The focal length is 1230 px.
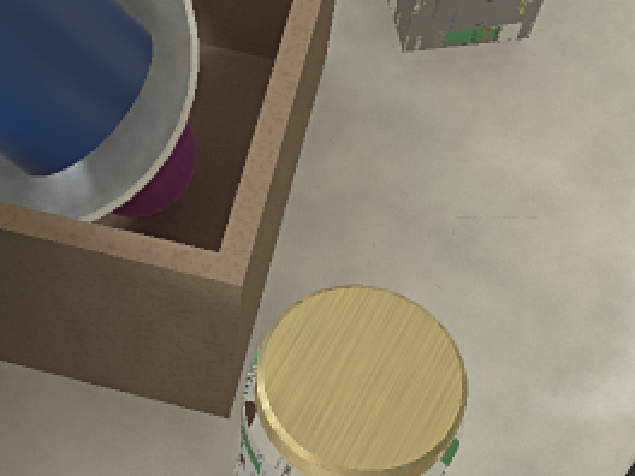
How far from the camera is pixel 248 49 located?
0.609 meters

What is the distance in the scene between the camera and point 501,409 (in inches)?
20.97

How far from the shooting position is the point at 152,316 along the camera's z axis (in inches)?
17.68

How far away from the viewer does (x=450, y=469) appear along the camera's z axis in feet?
1.695

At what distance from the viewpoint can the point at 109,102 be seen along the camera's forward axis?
1.435ft

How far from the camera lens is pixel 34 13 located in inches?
16.18

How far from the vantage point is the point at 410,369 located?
38.1 cm
